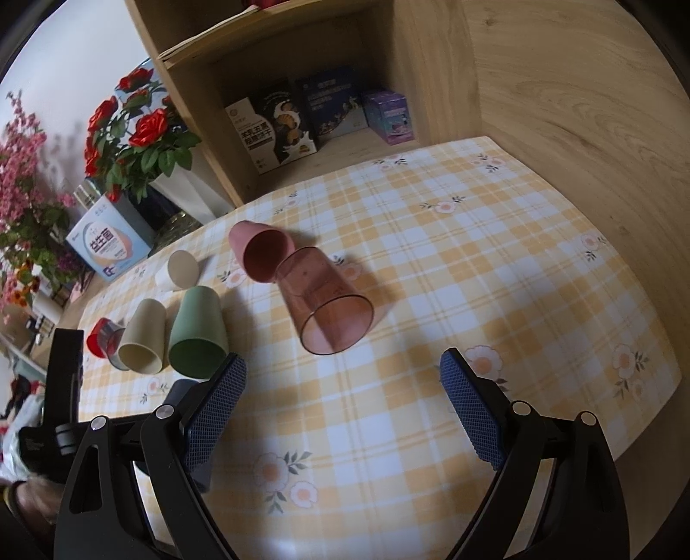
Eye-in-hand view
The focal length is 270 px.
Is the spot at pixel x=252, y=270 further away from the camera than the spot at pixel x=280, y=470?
yes
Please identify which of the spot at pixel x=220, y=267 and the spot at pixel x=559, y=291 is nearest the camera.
spot at pixel x=559, y=291
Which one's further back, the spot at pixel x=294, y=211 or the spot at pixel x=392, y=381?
spot at pixel x=294, y=211
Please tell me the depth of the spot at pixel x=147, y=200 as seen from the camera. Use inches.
25.0
